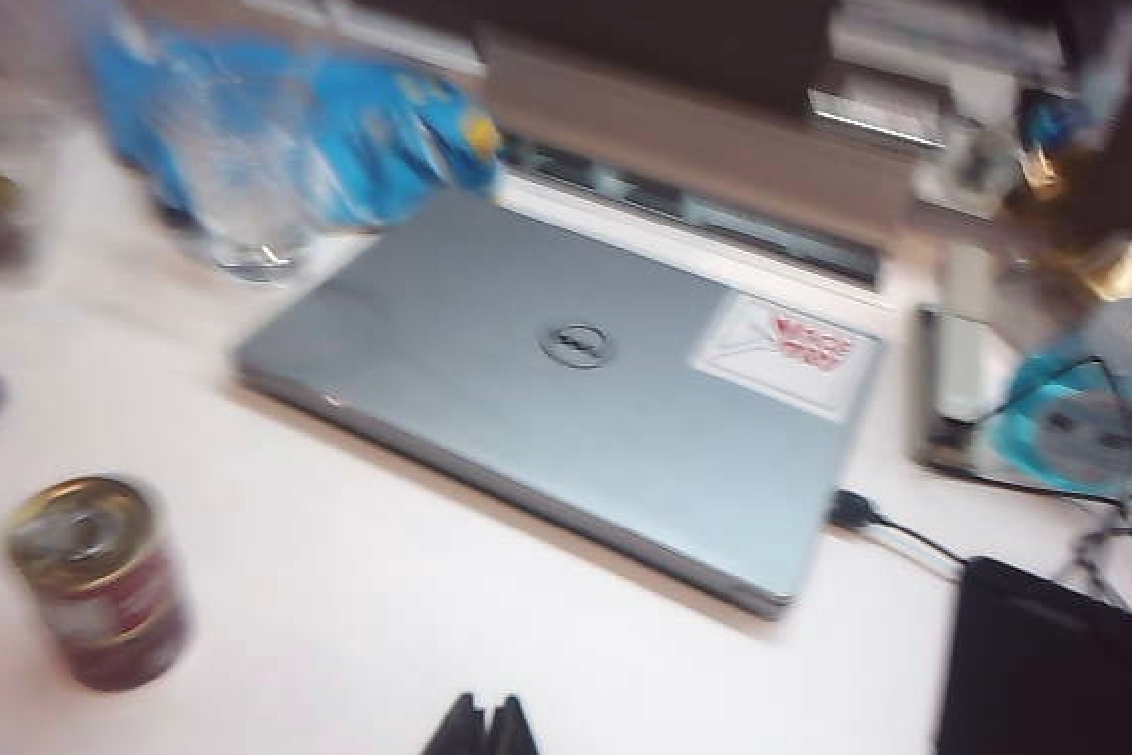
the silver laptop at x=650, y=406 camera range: 48.6 centimeters
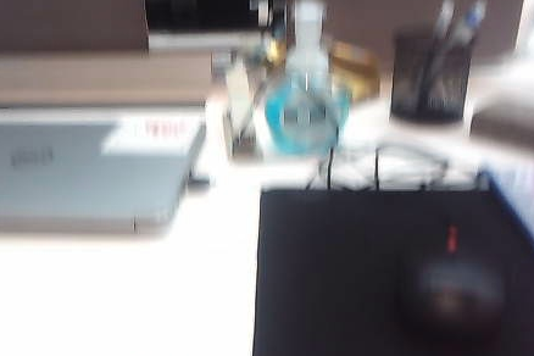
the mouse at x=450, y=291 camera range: 31.8 centimeters
